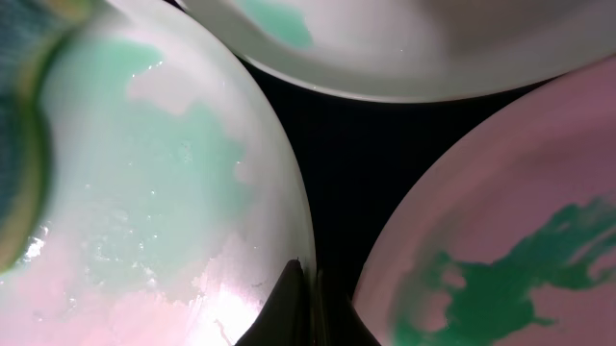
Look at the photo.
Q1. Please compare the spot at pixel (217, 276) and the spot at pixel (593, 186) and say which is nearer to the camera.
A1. The spot at pixel (593, 186).

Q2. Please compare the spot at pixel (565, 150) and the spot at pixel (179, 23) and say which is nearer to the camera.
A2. The spot at pixel (565, 150).

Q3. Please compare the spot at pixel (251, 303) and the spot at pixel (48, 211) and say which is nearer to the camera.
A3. The spot at pixel (251, 303).

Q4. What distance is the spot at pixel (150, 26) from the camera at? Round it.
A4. 12cm.

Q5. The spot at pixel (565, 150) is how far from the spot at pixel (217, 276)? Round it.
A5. 11cm.

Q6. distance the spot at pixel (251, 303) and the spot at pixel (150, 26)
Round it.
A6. 11cm.

